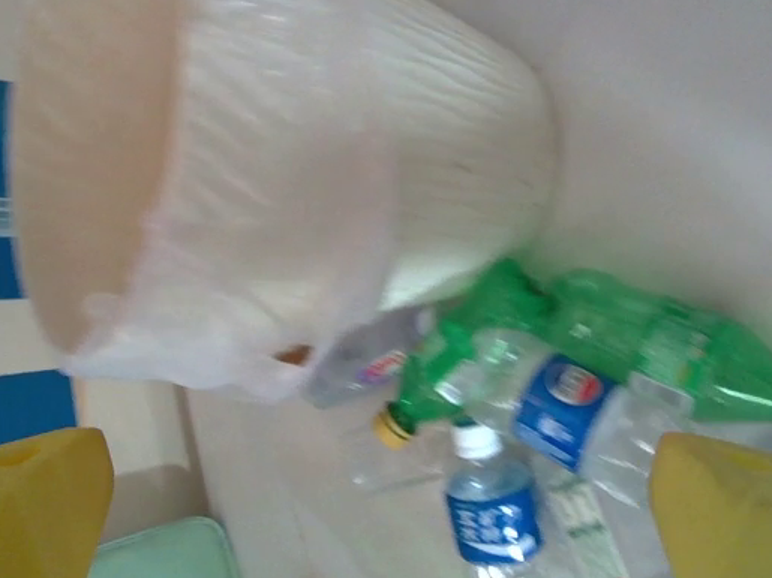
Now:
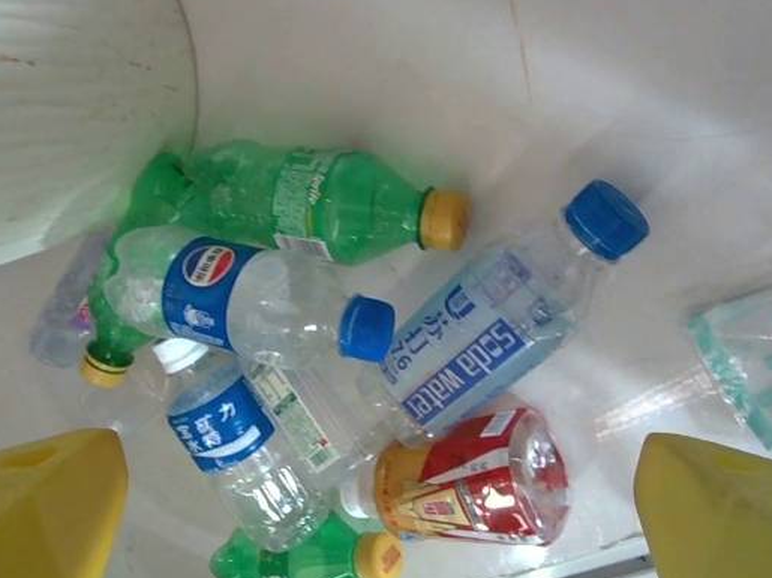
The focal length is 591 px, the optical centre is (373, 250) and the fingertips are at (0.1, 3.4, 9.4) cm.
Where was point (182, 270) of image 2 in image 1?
[543, 379]
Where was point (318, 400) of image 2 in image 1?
[631, 540]
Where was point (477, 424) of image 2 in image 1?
out of view
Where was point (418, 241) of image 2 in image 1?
out of view
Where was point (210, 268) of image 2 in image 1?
[576, 388]
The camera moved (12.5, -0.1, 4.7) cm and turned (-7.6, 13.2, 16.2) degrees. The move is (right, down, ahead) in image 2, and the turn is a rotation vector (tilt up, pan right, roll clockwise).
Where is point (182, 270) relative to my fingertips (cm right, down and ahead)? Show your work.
Same point in image 1: (543, 379)
Lens distortion: small
Without the rotation = (543, 379) rotated by (7.6, -13.2, -16.2) degrees = (419, 265)
Parallax in x = 419 − 182 = 237 px
Pixels from centre = 419 − 373 = 46 px
Depth = (focal length × move right − pixels from centre × move ahead) / parallax = (591 × 12.5 − 46 × 4.7) / 237 = (7387.5 − 216.2) / 237 = 7171.3 / 237 = 30.3 cm
Right of the camera = (x − centre x) × depth / focal length = (182 − 373) × 30.3 / 591 = -9.8 cm
Down from the camera = (y − centre y) × depth / focal length = (270 − 250) × 30.3 / 591 = 1.0 cm
Offset = (right, down, depth) − fingertips = (-9.8, 1.0, 30.3) − (0.1, 3.4, 9.4) = (-9.9, -2.4, 20.9) cm
Would closing now pinch that exact spot? no
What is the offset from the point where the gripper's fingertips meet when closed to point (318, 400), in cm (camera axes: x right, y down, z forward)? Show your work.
Same point in image 1: (631, 540)
Lens distortion: small
Without the rotation = (631, 540) rotated by (7.6, -13.2, -16.2) degrees = (525, 377)
Parallax in x = 525 − 318 = 207 px
Pixels from centre = 525 − 373 = 152 px
Depth = (focal length × move right − pixels from centre × move ahead) / parallax = (591 × 12.5 − 152 × 4.7) / 207 = (7387.5 − 714.4) / 207 = 6673.1 / 207 = 32.2 cm
Right of the camera = (x − centre x) × depth / focal length = (318 − 373) × 32.2 / 591 = -3.0 cm
Down from the camera = (y − centre y) × depth / focal length = (400 − 250) × 32.2 / 591 = 8.2 cm
Offset = (right, down, depth) − fingertips = (-3.0, 8.2, 32.2) − (0.1, 3.4, 9.4) = (-3.1, 4.8, 22.8) cm
Would closing now pinch that exact spot? no
